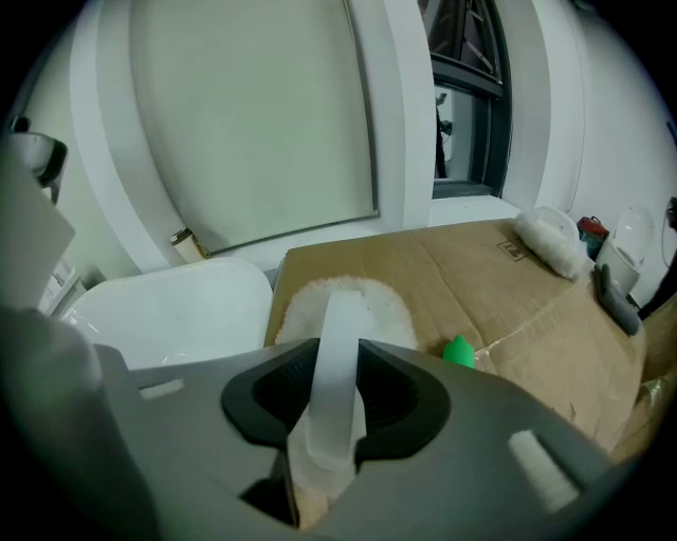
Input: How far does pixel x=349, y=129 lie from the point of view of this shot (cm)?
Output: 41.2 cm
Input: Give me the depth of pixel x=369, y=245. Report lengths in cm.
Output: 29.0 cm
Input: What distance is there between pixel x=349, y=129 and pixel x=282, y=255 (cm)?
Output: 47.6 cm
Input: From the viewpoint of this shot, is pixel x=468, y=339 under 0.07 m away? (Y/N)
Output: N
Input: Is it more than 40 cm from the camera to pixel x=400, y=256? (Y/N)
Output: N
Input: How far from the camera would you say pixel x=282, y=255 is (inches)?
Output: 21.5 in
